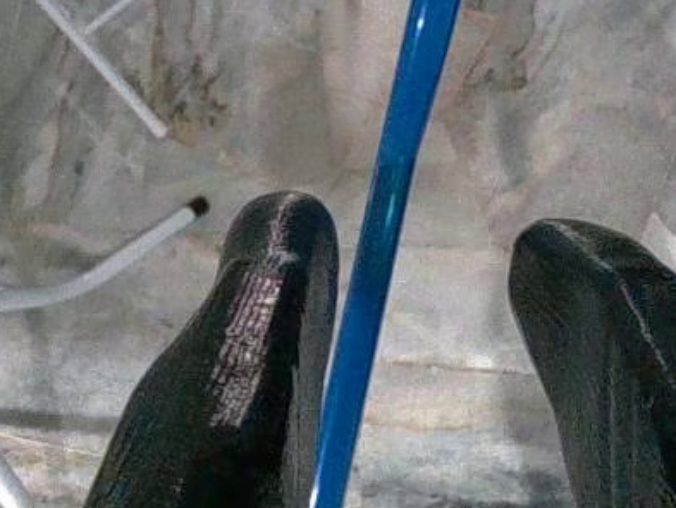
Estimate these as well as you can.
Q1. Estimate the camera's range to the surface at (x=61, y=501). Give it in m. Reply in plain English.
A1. From where the picture was taken, the surface at (x=61, y=501) is about 0.889 metres away.

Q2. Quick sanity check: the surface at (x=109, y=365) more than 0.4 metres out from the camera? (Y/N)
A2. Y

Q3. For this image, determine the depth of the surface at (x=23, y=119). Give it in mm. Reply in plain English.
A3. Measured from the camera, the surface at (x=23, y=119) is 1211 millimetres away.

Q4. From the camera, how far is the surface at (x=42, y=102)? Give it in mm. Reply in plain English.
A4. The surface at (x=42, y=102) is at a depth of 1217 millimetres.

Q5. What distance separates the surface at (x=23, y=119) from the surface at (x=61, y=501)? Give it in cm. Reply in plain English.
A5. A string stretched from the surface at (x=23, y=119) to the surface at (x=61, y=501) would measure 64.9 centimetres.

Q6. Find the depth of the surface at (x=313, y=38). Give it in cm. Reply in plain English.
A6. Measured from the camera, the surface at (x=313, y=38) is 108.5 centimetres away.

